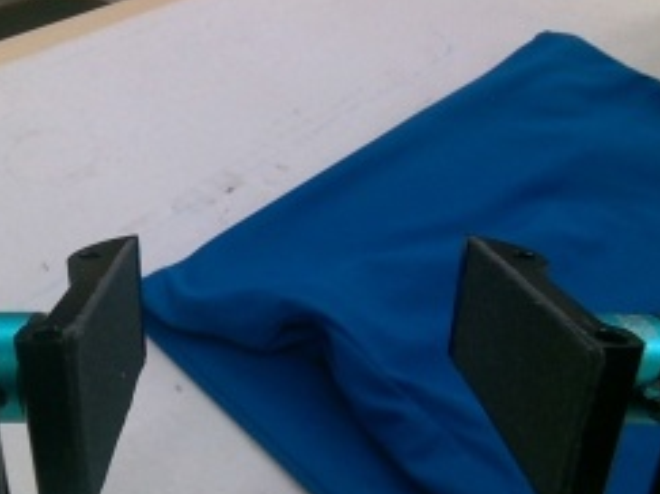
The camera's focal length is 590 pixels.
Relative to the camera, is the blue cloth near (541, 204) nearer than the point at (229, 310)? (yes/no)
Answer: No.
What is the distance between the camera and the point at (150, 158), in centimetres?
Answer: About 30.2 centimetres.
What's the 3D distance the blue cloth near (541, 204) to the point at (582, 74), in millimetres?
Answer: About 128 millimetres.
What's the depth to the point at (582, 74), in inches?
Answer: About 14.9 inches.
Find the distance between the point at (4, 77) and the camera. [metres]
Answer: About 0.359 metres.
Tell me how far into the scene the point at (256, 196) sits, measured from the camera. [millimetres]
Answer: About 286 millimetres.
